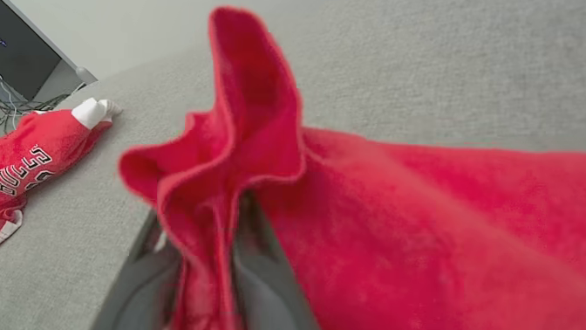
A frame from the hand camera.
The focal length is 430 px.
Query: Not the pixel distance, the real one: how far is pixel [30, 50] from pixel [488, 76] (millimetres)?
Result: 2280 millimetres
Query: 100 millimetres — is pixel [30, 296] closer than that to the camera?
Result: No
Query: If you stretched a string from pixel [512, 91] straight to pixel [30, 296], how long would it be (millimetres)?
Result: 306 millimetres
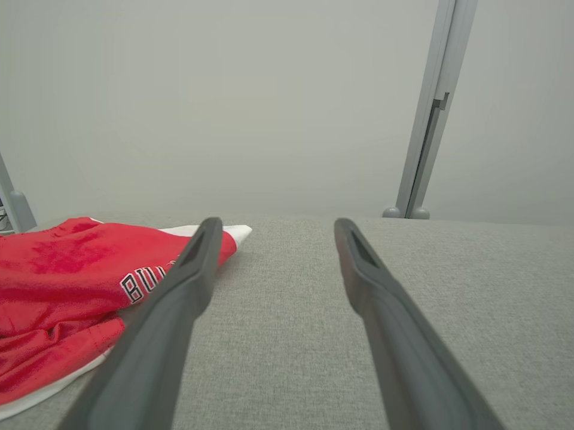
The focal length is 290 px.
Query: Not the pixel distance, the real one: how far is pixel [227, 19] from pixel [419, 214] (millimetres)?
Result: 593 millimetres
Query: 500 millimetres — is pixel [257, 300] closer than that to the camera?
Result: Yes
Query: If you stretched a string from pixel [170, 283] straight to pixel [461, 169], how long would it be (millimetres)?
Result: 727 millimetres
